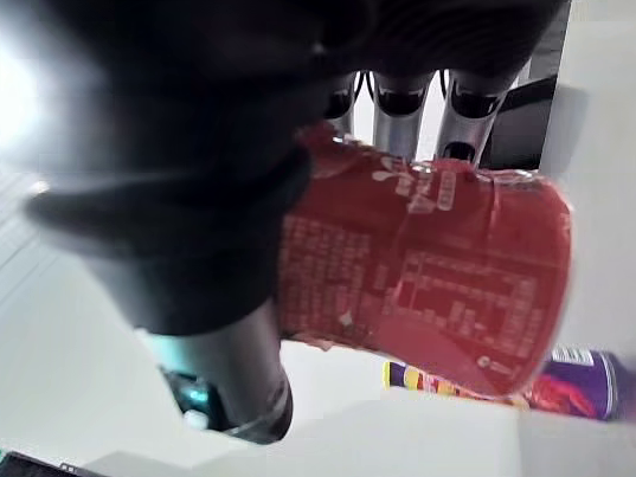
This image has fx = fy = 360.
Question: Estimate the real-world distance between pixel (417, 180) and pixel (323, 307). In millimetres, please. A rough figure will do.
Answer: 41 millimeters

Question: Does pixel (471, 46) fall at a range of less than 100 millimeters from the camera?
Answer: yes

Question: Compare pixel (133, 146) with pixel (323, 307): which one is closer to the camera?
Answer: pixel (133, 146)

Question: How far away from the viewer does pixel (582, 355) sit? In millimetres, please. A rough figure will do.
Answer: 296 millimeters

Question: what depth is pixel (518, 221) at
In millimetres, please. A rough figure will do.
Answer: 84 millimeters

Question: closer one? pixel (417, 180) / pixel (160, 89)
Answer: pixel (160, 89)

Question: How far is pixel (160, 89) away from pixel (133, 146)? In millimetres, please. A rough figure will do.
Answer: 9 millimeters

